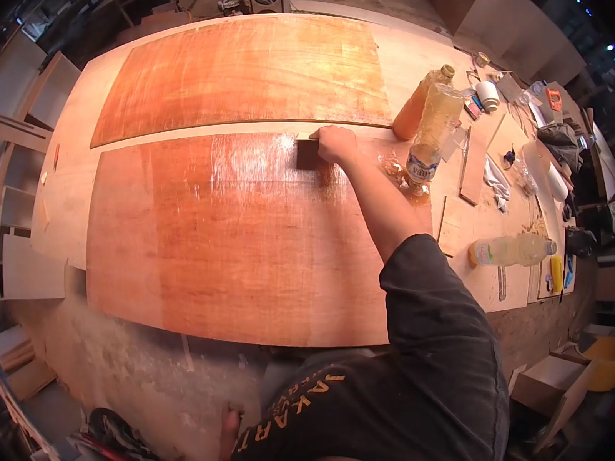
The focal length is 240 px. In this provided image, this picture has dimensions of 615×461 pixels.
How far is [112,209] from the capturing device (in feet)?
1.93

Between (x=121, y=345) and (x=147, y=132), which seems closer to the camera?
(x=147, y=132)

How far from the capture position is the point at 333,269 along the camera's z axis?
61.4 centimetres

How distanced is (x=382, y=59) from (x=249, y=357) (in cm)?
175.4

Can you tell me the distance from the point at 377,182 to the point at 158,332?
164.4 cm

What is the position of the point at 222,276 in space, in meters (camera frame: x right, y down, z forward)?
(-0.228, 0.125, 0.602)

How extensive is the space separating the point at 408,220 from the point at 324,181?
0.32 m

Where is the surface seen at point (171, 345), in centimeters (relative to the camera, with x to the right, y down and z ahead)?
(-93.4, 79.8, 129.6)

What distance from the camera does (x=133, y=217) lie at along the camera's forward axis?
59.7cm

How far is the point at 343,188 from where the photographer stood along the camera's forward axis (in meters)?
0.64

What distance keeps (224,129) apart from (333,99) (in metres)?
0.35

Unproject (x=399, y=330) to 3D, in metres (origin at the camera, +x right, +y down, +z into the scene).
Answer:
(0.113, 0.122, 0.256)

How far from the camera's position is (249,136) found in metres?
0.65

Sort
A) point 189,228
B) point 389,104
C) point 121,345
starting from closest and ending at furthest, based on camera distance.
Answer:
point 189,228
point 389,104
point 121,345

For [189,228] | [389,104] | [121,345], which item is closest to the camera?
[189,228]

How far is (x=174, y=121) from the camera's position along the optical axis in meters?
0.64

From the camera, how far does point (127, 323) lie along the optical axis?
1.30 meters

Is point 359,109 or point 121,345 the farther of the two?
point 121,345

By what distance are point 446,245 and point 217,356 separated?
147.8cm

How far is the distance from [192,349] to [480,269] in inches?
65.76

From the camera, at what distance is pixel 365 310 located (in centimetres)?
60.3

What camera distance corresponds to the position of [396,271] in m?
0.32
